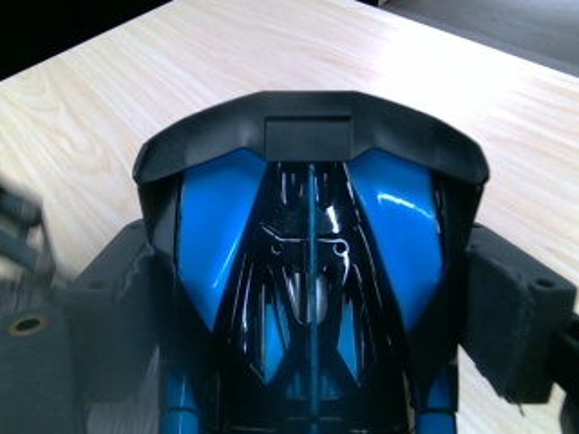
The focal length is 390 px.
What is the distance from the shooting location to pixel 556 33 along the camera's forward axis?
5.195ft

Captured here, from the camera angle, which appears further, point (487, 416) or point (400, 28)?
point (400, 28)

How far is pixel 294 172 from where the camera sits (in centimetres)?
7.8

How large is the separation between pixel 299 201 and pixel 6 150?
389 mm

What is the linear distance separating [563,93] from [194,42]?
1.190 feet

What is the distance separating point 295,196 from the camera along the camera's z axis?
78 mm

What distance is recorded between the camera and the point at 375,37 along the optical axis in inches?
16.34

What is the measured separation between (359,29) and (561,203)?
27.0 cm

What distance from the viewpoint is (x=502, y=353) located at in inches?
2.80

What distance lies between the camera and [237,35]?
0.44 meters

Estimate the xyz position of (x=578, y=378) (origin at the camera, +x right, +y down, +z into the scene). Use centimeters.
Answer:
(4.4, 2.5, 6.3)

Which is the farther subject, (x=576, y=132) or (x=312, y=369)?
(x=576, y=132)

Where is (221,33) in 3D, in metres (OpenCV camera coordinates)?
(-0.079, -0.213, 0.449)

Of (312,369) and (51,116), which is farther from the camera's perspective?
(51,116)

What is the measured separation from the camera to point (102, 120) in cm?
36.8

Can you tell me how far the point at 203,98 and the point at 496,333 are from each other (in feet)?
1.15

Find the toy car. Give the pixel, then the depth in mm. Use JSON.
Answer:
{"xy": [310, 263], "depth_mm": 78}

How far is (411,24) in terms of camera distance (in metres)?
0.42
